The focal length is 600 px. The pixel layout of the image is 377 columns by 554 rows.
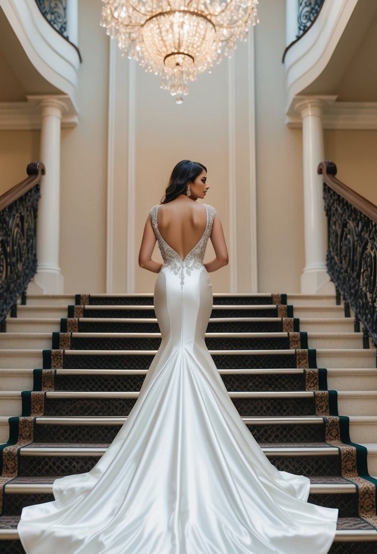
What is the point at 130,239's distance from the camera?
7.85 m

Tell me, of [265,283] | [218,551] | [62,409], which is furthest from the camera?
[265,283]

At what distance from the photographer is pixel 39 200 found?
7004 mm

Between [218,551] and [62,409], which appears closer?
[218,551]

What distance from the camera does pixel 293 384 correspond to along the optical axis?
4.55 meters

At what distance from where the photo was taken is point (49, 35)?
271 inches

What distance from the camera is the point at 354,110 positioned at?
7.84m

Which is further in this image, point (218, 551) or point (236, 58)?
point (236, 58)

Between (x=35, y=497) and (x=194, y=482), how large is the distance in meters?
1.04

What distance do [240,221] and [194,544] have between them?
5661 mm

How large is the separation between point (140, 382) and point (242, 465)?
1.72 metres

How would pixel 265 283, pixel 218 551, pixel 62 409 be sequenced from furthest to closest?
pixel 265 283 → pixel 62 409 → pixel 218 551

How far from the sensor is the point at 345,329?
5.46 meters

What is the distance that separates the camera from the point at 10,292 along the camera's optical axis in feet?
18.6

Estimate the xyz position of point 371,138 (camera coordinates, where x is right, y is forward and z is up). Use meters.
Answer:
(2.47, 8.05, 1.86)

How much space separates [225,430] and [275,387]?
163 centimetres

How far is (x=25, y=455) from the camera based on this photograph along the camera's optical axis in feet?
12.0

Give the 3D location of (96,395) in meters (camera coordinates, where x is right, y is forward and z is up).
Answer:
(-0.66, 4.27, -0.85)

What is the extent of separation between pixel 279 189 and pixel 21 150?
3.53 m

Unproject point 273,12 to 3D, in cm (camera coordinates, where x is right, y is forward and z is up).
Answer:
(118, 825, 366)

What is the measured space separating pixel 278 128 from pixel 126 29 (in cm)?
289

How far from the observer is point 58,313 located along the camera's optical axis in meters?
5.88

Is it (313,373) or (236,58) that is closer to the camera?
(313,373)
